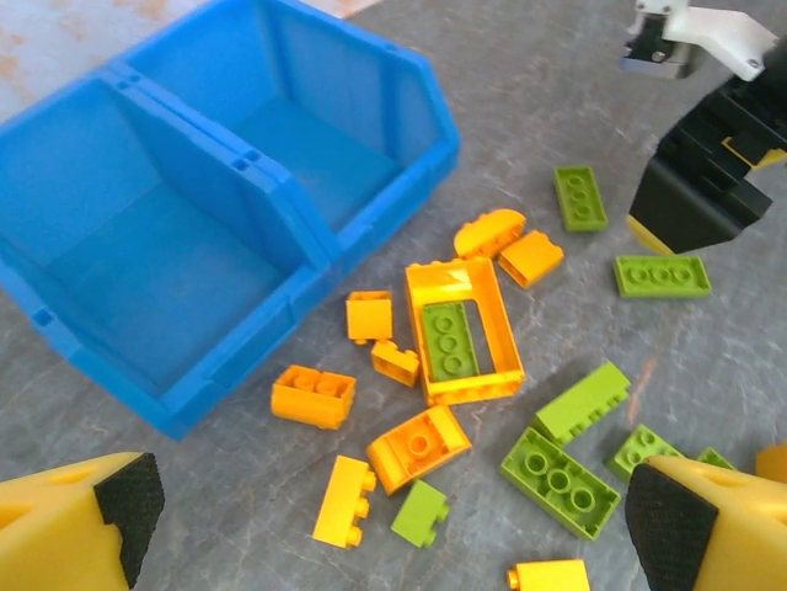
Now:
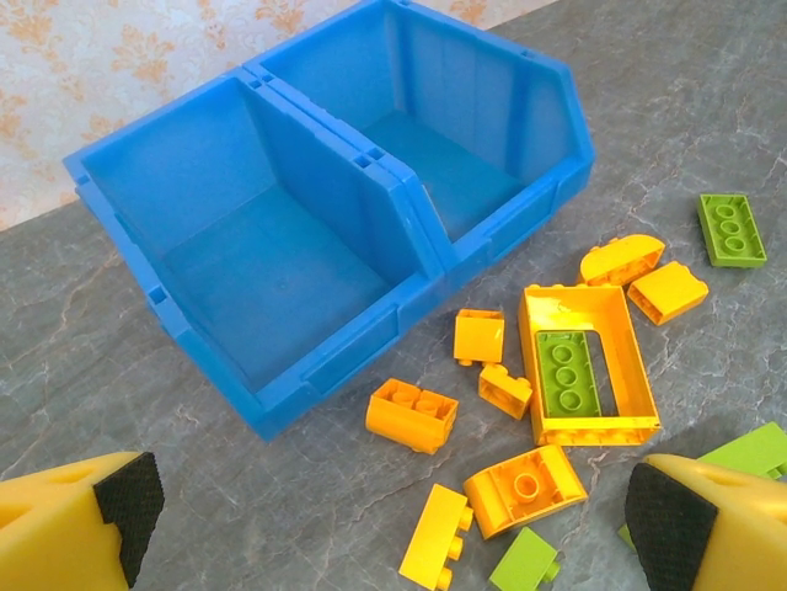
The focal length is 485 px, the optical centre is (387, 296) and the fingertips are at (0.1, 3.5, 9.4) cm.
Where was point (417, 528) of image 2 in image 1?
[325, 497]
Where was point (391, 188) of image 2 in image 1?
[270, 190]
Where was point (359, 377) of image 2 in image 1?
[262, 367]
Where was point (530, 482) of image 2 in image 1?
[422, 440]
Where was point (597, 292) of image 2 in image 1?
[470, 265]
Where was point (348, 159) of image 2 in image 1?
[226, 163]
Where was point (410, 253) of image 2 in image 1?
[296, 247]
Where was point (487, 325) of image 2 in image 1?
[375, 306]
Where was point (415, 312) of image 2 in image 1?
[308, 300]
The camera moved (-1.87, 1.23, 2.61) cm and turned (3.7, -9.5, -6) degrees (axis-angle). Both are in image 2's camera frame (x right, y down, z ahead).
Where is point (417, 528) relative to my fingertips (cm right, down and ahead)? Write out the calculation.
In image 1: (325, 497)
Lens distortion: small
Without the rotation = (325, 497) rotated by (-3.7, 9.5, 6) degrees = (382, 529)
Shift in x = 382 - 417 = -35 px
Pixels from centre = 382 - 387 = -5 px
Depth = (focal length · move right - pixels from centre · move ahead) / shift = (485 · (-1.87) - (-5) · 2.61) / (-35) = (-906.95 - (-13.05)) / (-35) = -893.9 / (-35) = 25.5 cm
Right of the camera = (x - centre x) · depth / focal length = (417 - 387) · 25.5 / 485 = 1.6 cm
Down from the camera = (y - centre y) · depth / focal length = (528 - 296) · 25.5 / 485 = 12.2 cm
From the fingertips = (right, down, depth) - fingertips = (1.6, 12.2, 25.5) - (0.1, 3.5, 9.4) = (1.5, 8.7, 16.1) cm
Between the fingers? no
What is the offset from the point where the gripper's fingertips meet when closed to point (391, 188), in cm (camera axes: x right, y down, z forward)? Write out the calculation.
In image 1: (270, 190)
Lens distortion: small
Without the rotation = (270, 190) rotated by (-3.7, 9.5, 6) degrees = (363, 217)
Shift in y = 217 - 188 = 29 px
Pixels from centre = 217 - 296 = -79 px
Depth = (focal length · move down - pixels from centre · move ahead) / shift = (485 · 1.23 - (-79) · 2.61) / 29 = (596.55 - (-206.19)) / 29 = 802.74 / 29 = 27.7 cm
Right of the camera = (x - centre x) · depth / focal length = (391 - 387) · 27.7 / 485 = 0.2 cm
Down from the camera = (y - centre y) · depth / focal length = (188 - 296) · 27.7 / 485 = -6.2 cm
From the fingertips = (right, down, depth) - fingertips = (0.2, -6.2, 27.7) - (0.1, 3.5, 9.4) = (0.1, -9.7, 18.3) cm
Between the fingers? no
